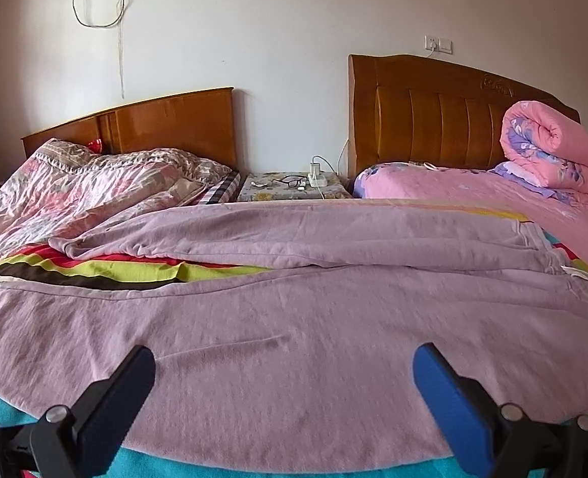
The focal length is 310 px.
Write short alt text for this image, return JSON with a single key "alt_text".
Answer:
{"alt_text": "Gripper view of a bedroom with lilac fabric spread out in front and wooden headboards against a white wall"}
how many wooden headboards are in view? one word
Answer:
Two
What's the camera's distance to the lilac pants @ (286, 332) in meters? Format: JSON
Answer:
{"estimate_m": 0.284}
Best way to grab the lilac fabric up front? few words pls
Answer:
Pinch an edge or fold, lift gently
